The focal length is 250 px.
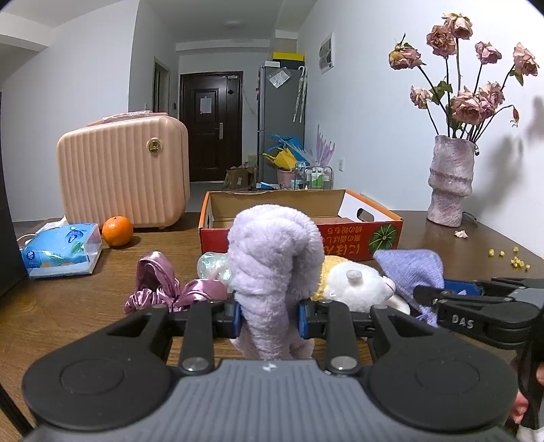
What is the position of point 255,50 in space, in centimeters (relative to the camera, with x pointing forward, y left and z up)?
(373.7, 28.1, 316.2)

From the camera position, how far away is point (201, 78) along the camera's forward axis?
3.927 m

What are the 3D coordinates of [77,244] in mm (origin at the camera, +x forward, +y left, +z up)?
(304, 292, -25)

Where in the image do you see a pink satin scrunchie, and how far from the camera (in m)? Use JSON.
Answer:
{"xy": [160, 286], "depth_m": 0.247}

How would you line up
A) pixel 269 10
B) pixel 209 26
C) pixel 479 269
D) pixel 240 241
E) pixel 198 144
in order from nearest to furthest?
pixel 240 241 < pixel 479 269 < pixel 269 10 < pixel 209 26 < pixel 198 144

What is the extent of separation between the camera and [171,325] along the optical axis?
9.2 cm

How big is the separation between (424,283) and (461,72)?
2.904 ft

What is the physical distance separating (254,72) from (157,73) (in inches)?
71.96

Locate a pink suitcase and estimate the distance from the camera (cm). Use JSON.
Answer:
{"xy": [126, 173], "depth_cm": 43.5}

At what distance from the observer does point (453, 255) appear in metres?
0.409

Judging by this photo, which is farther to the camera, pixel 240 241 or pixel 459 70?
pixel 459 70

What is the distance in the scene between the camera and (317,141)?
2.434 metres

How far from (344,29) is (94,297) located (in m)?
2.165

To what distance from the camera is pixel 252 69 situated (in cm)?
398.5

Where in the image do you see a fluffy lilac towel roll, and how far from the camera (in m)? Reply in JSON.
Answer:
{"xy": [275, 265], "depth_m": 0.103}

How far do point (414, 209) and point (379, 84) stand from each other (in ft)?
2.470

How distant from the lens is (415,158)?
98.9 cm

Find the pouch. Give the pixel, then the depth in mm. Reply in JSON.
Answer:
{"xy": [411, 269], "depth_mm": 230}

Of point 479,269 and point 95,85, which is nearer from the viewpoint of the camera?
point 479,269

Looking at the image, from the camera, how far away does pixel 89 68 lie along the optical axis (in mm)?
1827

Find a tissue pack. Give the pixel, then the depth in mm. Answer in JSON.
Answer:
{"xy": [61, 250], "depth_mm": 293}

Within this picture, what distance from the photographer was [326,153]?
217.5 cm
